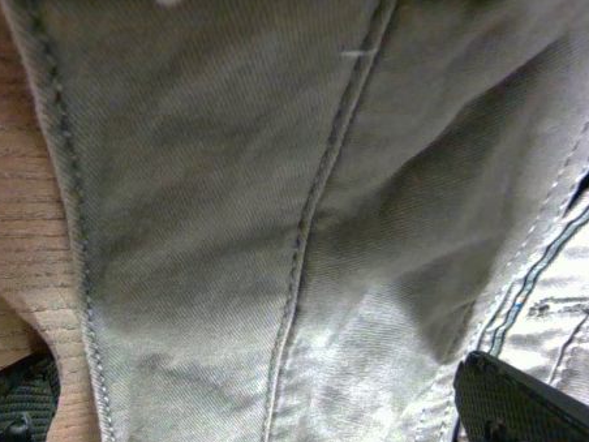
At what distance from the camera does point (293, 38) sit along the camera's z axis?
7.0 centimetres

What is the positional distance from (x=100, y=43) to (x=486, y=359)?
93 millimetres

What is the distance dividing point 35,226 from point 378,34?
71mm

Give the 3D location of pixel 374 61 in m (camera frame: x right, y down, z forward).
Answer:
(0.014, -0.028, 0.076)

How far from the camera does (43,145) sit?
69 millimetres

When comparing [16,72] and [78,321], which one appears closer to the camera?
[16,72]

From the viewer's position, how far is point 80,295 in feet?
0.272

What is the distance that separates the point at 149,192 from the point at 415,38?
0.179 feet

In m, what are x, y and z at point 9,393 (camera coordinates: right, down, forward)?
(-0.053, 0.032, 0.074)

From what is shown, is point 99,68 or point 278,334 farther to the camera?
point 278,334

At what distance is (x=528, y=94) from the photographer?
89mm

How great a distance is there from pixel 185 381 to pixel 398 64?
0.083 metres

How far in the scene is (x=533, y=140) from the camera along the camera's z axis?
94 mm

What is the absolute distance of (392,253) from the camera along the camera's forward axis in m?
0.097

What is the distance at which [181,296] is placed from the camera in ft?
0.289

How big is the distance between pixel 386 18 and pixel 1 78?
6.3 cm

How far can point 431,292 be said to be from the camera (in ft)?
0.351

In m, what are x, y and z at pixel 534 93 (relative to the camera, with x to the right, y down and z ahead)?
(0.048, -0.026, 0.089)

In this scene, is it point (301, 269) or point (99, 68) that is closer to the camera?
point (99, 68)

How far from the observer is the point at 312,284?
0.317 ft

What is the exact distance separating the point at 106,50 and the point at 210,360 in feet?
0.228
